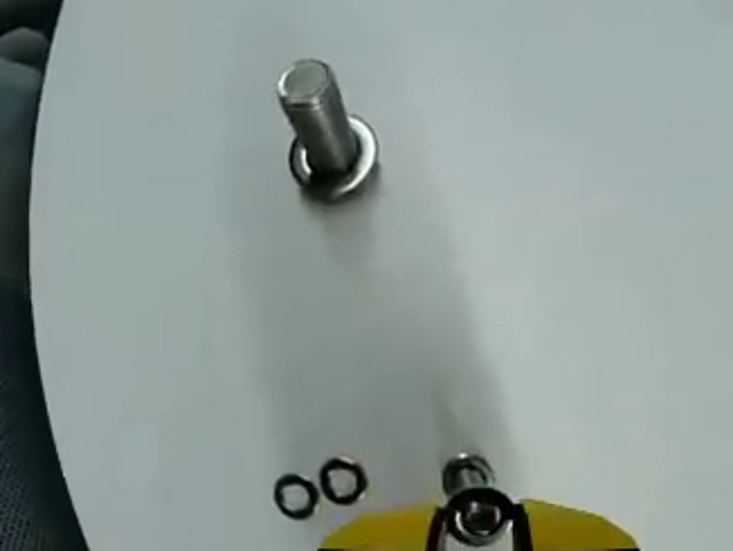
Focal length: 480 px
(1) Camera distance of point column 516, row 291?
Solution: Point column 516, row 291 has a depth from the camera of 0.179 meters.
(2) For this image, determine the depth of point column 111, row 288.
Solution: The camera sees point column 111, row 288 at a depth of 0.206 meters.
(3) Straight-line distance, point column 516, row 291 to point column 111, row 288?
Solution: A string stretched from point column 516, row 291 to point column 111, row 288 would measure 0.184 meters.
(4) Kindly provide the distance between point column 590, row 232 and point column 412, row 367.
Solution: A string stretched from point column 590, row 232 to point column 412, row 367 would measure 0.091 meters.
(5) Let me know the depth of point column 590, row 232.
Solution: Measured from the camera, point column 590, row 232 is 0.180 meters away.
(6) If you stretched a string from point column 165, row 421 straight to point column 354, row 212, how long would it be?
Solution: A string stretched from point column 165, row 421 to point column 354, row 212 would measure 0.121 meters.
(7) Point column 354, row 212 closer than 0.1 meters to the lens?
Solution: No
